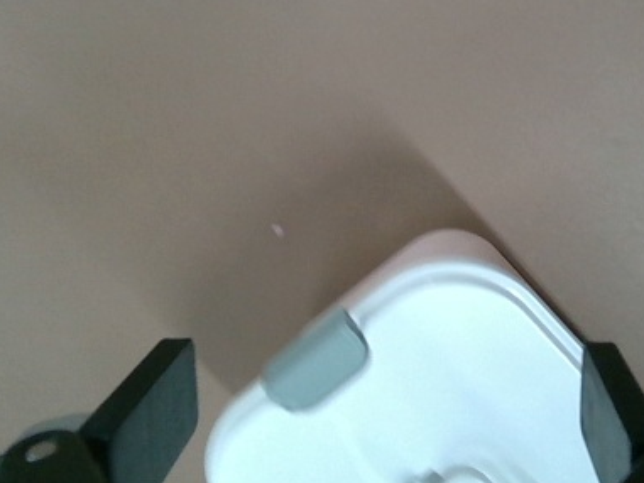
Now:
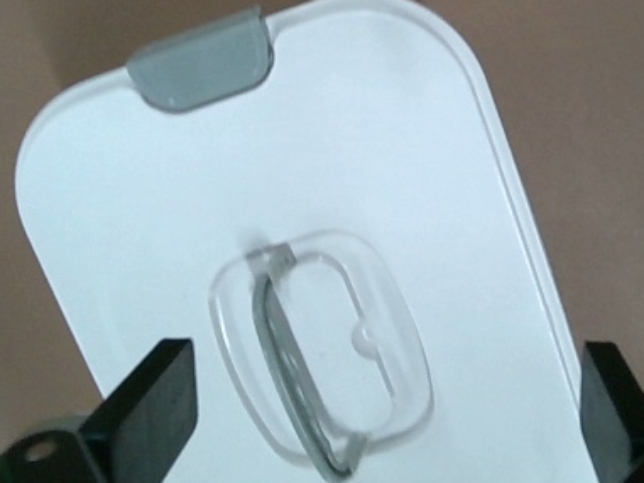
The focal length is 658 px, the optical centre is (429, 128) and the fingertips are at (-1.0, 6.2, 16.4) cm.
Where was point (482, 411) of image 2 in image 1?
out of view
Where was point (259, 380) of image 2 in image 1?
out of view
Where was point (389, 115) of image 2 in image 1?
[473, 353]
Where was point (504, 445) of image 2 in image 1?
out of view
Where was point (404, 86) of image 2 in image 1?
[475, 330]
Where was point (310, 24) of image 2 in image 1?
[387, 310]
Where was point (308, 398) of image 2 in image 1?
out of view
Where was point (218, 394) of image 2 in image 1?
out of view
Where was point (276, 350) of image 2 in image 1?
out of view
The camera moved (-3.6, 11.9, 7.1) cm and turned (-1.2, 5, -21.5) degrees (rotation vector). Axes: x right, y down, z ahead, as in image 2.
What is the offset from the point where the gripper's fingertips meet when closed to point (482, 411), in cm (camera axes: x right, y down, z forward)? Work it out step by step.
Same point in image 1: out of view, so can't triangulate
Estimated depth ≈ 33.2 cm
Right of the camera = (x − centre x) × depth ÷ focal length = (482 − 429) × 33.2 ÷ 658 = 2.7 cm
Down from the camera = (y − centre y) × depth ÷ focal length = (411 − 128) × 33.2 ÷ 658 = 14.3 cm
From the fingertips = (right, down, depth) − fingertips = (2.7, 14.3, 33.2) − (-1.0, 6.2, 16.4) = (3.7, 8.1, 16.8) cm
Between the fingers? no
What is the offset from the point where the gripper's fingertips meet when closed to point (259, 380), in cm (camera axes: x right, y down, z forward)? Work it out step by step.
Same point in image 1: out of view, so can't triangulate
Estimated depth ≈ 32.9 cm
Right of the camera = (x − centre x) × depth ÷ focal length = (259 − 429) × 32.9 ÷ 658 = -8.5 cm
Down from the camera = (y − centre y) × depth ÷ focal length = (380 − 128) × 32.9 ÷ 658 = 12.6 cm
From the fingertips = (right, down, depth) − fingertips = (-8.5, 12.6, 32.9) − (-1.0, 6.2, 16.4) = (-7.5, 6.4, 16.5) cm
Between the fingers? no
